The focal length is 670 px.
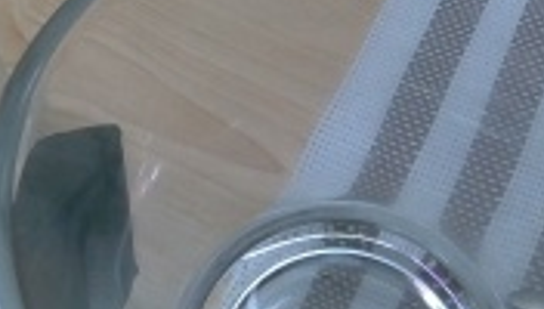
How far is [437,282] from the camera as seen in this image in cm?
14.4

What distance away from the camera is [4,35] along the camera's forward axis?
185 millimetres

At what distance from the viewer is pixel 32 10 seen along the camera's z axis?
0.189 m

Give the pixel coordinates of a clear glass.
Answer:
(384, 217)

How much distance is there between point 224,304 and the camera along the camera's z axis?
0.142 m

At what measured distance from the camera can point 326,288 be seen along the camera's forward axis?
14.4 centimetres
